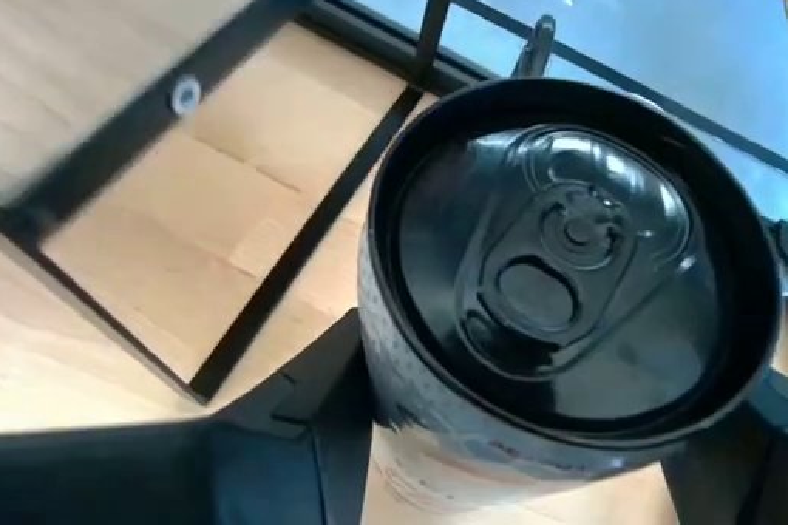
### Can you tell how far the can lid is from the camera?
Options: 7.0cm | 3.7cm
7.0cm

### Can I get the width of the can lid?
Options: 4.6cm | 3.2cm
4.6cm

